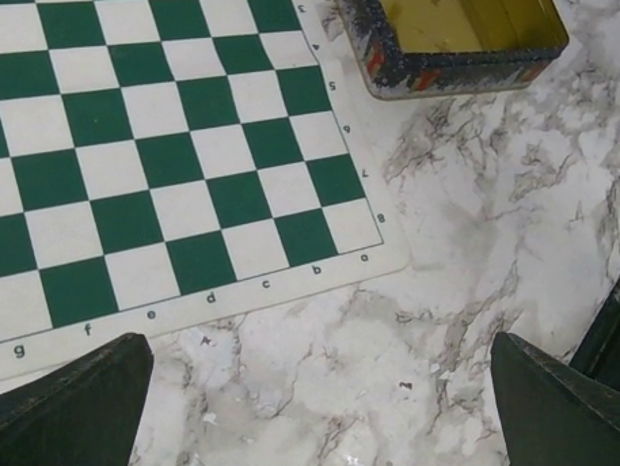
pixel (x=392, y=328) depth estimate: 40.4 cm
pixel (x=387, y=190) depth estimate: 44.3 cm
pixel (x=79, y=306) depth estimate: 35.0 cm
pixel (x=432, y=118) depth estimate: 48.4 cm
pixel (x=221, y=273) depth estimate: 38.3 cm
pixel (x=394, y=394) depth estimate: 38.6 cm
